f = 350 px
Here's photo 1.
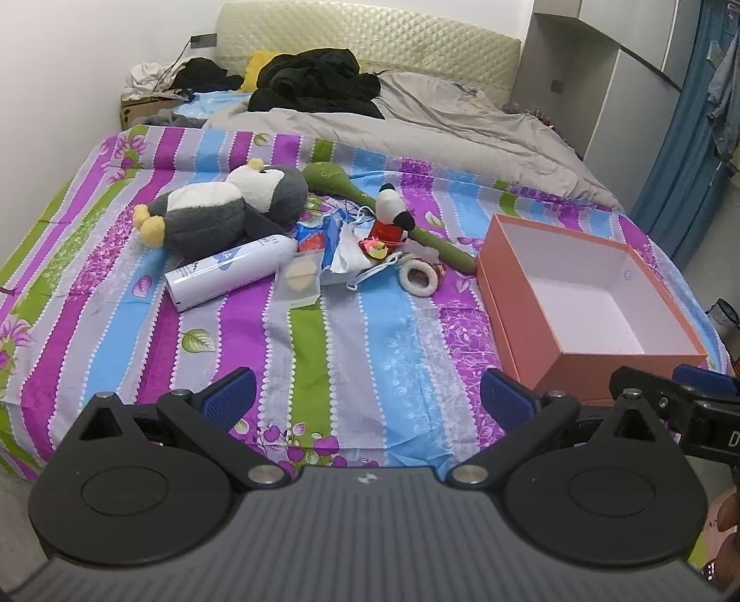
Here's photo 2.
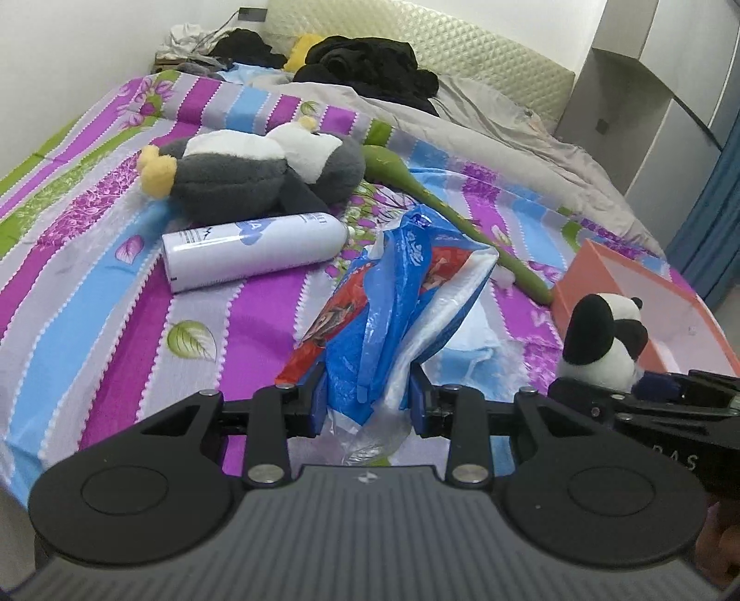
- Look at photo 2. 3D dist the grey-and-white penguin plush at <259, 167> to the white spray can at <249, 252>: 113 mm
